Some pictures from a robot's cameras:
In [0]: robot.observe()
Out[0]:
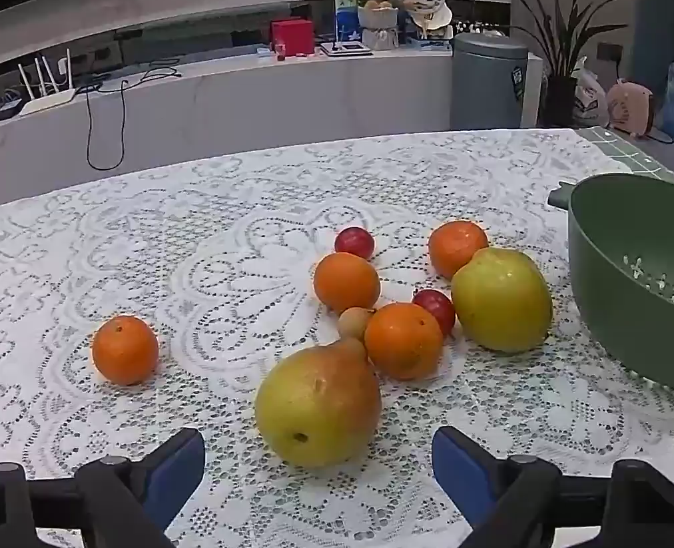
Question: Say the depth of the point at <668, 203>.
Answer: 362 mm

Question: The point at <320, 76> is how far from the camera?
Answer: 1563 mm

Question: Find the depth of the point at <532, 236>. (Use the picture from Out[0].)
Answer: 437 mm

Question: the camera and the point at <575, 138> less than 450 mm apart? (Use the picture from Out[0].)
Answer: Nope

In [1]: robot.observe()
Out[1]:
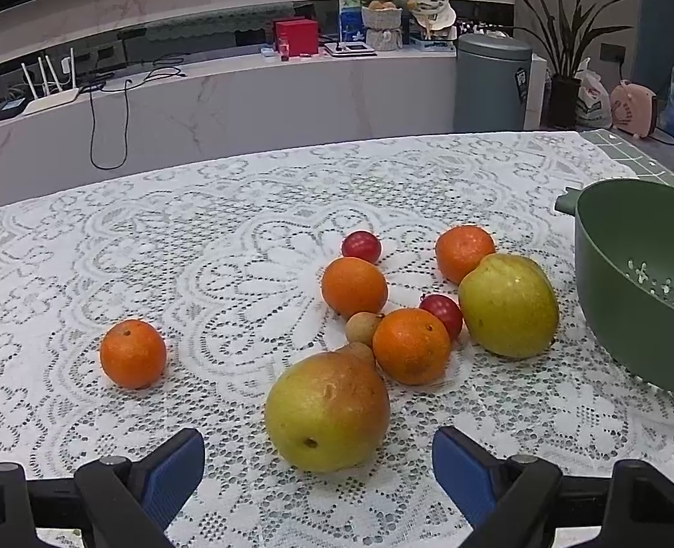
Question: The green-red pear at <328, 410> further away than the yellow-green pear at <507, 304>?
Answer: Nope

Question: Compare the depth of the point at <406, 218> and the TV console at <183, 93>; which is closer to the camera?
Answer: The point at <406, 218>

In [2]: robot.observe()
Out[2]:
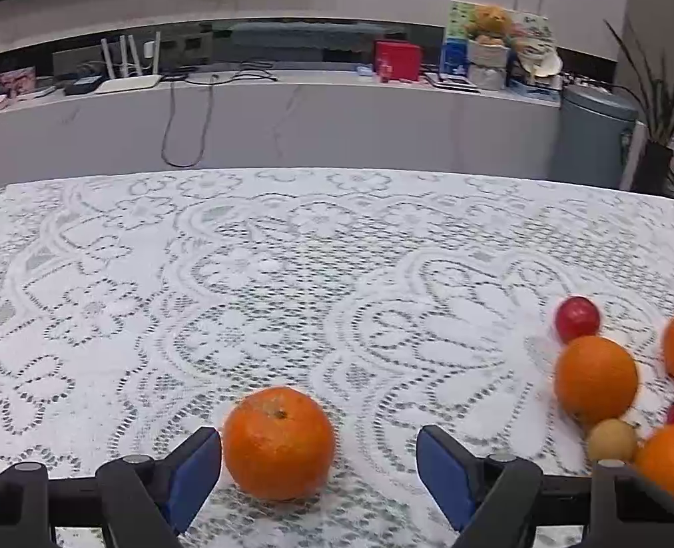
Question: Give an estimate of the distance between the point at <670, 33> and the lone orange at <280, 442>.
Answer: 2280 mm

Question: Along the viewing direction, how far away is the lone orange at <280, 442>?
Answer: 170 mm

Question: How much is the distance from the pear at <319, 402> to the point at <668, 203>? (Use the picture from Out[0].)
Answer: 353 mm

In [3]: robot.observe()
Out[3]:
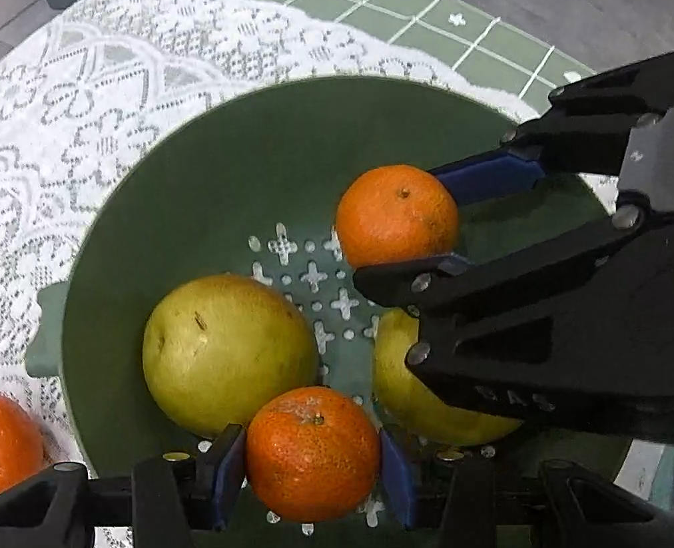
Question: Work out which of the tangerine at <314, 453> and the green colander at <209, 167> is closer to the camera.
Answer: The tangerine

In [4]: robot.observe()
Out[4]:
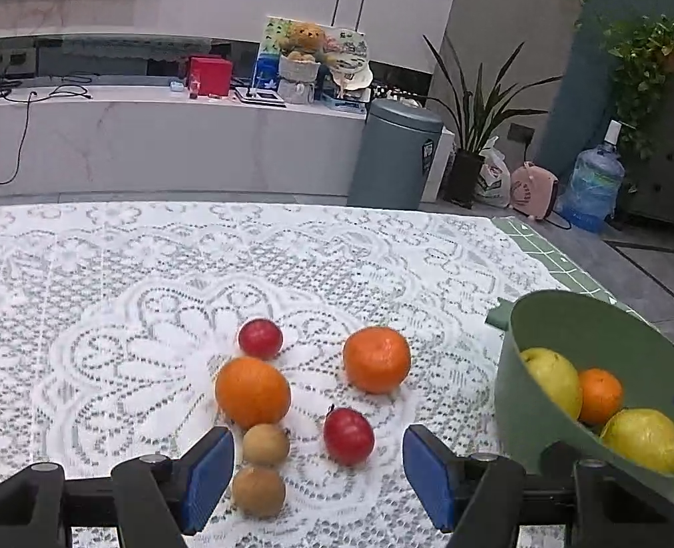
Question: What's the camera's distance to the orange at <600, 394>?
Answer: 345 mm

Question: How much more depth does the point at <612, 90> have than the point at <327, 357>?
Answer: 1968 mm

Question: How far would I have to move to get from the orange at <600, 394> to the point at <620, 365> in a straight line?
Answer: 52 mm

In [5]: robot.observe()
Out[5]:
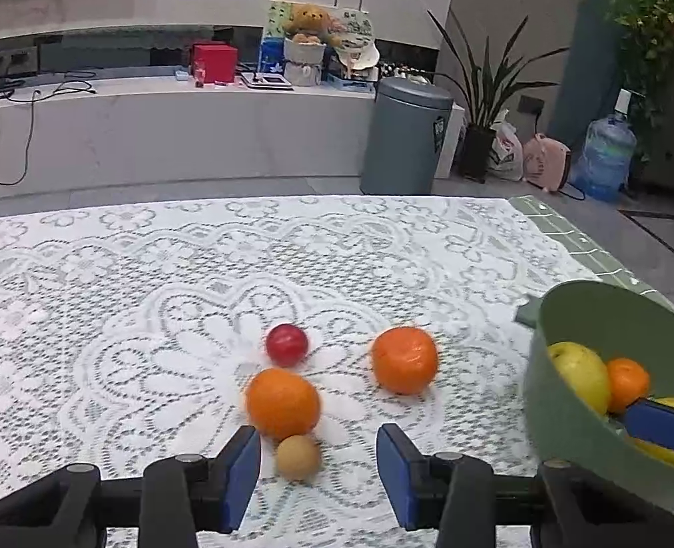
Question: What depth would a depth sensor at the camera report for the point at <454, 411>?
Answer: 336 mm

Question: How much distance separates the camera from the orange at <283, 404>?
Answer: 270 mm

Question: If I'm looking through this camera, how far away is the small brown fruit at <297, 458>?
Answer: 257 mm

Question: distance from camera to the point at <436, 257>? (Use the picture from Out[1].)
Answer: 383 mm

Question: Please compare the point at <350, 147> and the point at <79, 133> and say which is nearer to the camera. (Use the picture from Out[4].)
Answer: The point at <79, 133>

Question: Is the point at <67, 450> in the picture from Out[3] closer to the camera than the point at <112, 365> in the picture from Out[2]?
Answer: Yep

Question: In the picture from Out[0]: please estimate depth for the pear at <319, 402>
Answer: 220 mm

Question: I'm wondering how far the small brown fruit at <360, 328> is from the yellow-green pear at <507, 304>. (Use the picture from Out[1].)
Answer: 94 mm

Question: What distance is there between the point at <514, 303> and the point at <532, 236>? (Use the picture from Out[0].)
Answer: 175 mm

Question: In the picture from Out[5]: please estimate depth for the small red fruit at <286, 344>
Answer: 335 mm

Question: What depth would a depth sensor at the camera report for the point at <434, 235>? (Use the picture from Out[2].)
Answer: 385 mm

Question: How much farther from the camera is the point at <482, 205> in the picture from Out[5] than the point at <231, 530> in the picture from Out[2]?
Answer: 506 mm

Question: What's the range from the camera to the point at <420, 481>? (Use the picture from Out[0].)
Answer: 242 mm

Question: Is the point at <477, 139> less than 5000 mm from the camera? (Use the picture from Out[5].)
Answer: Yep

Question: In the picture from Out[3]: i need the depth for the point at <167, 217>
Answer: 189 mm

